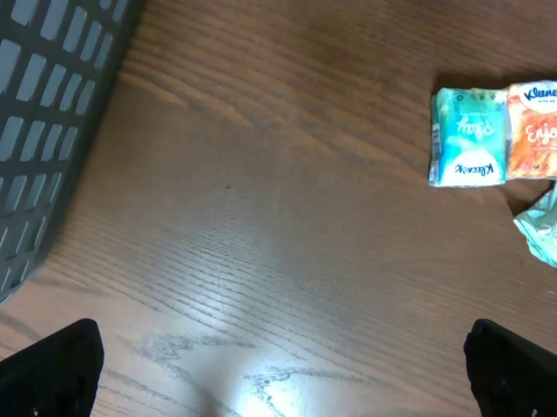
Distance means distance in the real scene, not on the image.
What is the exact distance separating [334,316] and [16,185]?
10.18 inches

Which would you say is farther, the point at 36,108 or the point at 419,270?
the point at 419,270

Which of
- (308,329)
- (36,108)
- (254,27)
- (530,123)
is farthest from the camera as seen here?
(308,329)

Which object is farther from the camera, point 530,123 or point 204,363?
point 204,363

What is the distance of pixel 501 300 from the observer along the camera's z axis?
0.324 m

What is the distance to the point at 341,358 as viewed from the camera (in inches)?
13.20

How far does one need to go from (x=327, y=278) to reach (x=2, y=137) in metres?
0.251

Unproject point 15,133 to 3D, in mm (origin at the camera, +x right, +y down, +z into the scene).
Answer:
(-147, -42, 210)

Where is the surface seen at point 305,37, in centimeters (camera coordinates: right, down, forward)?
(2.3, -14.2, 31.3)

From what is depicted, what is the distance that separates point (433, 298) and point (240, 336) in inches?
6.82

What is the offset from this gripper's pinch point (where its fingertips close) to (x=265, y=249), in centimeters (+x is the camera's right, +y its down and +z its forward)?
(-1.1, 0.2, 23.4)

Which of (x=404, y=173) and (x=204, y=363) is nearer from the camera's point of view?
(x=404, y=173)

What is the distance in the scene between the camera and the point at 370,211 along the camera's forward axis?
32.3 centimetres

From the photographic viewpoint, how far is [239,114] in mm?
320

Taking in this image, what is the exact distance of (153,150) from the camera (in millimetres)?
326

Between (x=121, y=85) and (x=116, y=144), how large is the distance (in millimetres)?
50

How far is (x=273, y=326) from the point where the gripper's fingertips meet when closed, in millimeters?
250

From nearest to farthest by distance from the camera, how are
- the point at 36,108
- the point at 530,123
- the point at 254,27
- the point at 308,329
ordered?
the point at 36,108, the point at 530,123, the point at 254,27, the point at 308,329

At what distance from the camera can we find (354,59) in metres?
0.313

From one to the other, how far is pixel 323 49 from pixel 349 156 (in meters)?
0.092

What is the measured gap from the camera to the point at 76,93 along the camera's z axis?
257mm

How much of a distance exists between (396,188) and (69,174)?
0.886 feet

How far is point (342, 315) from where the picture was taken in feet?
1.089

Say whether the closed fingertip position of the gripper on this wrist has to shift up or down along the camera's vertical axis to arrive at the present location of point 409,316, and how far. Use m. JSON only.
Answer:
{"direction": "down", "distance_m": 0.061}

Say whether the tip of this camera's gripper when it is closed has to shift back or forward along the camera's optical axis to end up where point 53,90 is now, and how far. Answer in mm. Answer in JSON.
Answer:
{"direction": "forward", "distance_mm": 134}

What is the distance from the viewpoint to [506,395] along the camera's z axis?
0.080m

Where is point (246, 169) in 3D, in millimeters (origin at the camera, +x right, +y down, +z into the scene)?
(-27, -33, 324)
